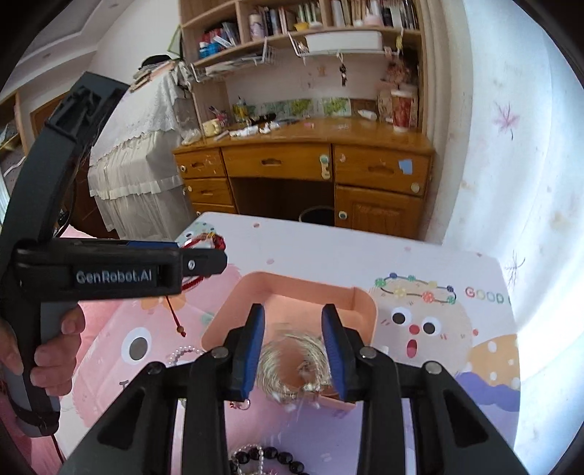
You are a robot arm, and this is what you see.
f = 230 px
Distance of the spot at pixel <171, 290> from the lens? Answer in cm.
8.7
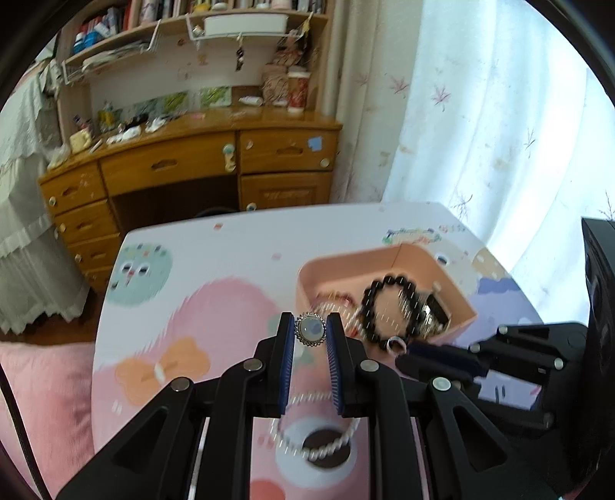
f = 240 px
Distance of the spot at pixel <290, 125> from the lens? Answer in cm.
65.0
